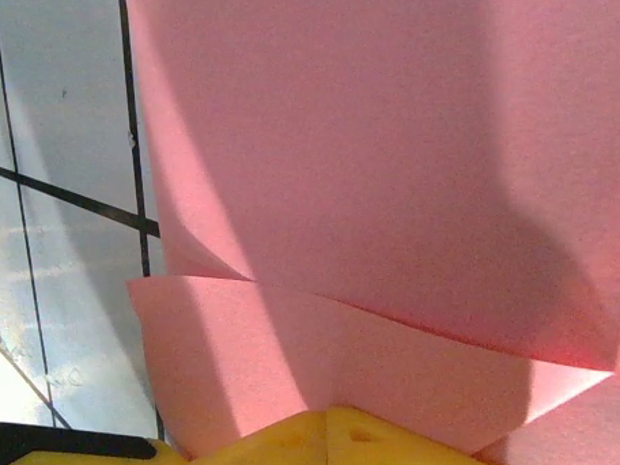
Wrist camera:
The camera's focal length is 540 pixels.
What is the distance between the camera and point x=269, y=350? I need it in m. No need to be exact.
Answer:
0.10m from the camera.
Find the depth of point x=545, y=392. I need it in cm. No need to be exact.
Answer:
Its depth is about 6cm.
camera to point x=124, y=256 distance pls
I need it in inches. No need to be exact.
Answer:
6in, roughly.
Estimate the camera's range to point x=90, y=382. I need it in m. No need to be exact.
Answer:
I'd say 0.19m.
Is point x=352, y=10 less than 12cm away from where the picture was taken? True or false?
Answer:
True.
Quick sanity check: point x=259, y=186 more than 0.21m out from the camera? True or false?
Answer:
False.
